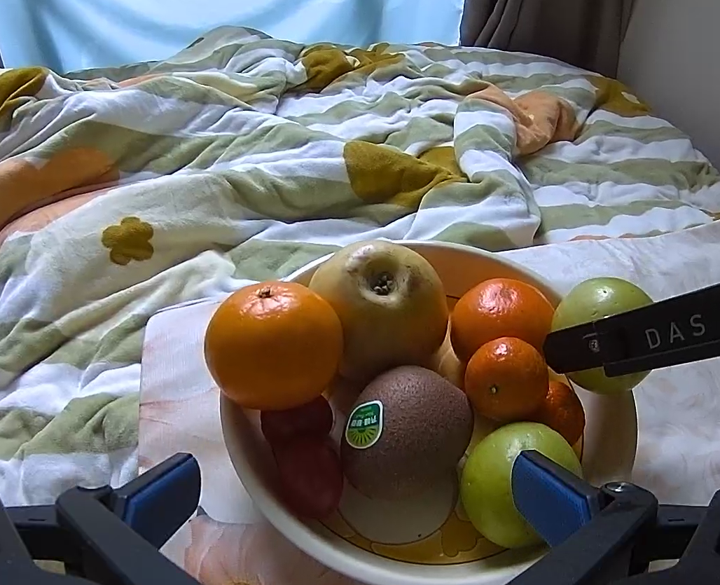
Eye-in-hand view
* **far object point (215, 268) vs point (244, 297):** point (215, 268)
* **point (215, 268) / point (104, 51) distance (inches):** 39.7
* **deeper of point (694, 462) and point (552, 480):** point (694, 462)
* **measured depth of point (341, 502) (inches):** 8.4
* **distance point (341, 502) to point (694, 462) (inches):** 7.7
